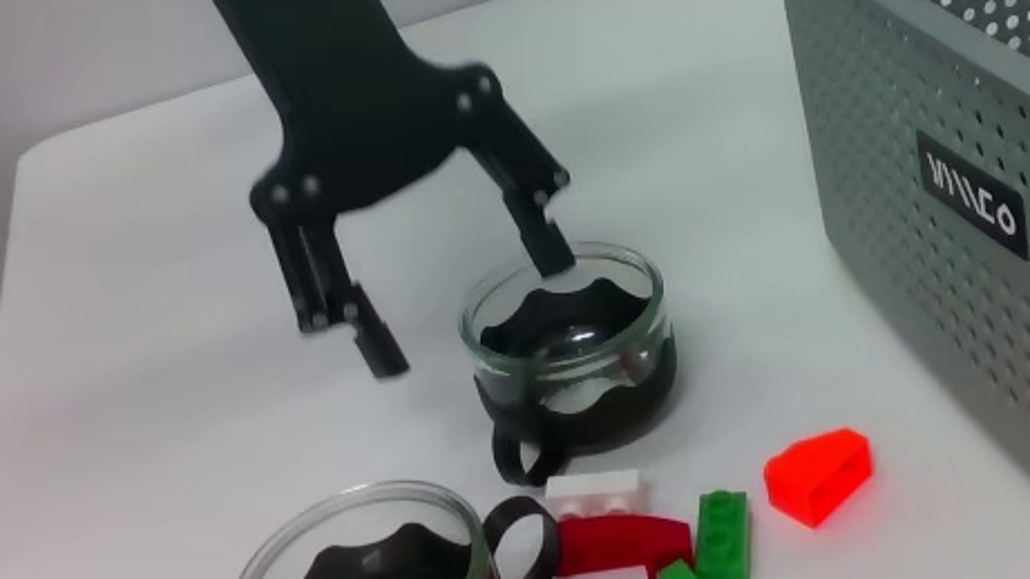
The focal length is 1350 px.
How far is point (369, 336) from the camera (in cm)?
46.3
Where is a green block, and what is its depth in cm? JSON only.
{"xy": [722, 533], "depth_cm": 43.8}
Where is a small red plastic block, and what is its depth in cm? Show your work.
Position in the image: (812, 475)
Endpoints: (779, 508), (856, 434)
Size in pixels = √((856 - 779)² + (508 - 434)²) = 107 px
Actual size ≈ 3.6 cm
Distance from the camera = focal length × actual size / size in pixels = 1350 × 3.6 / 107 = 45.4 cm
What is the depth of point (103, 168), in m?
0.809
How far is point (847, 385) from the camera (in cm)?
50.6
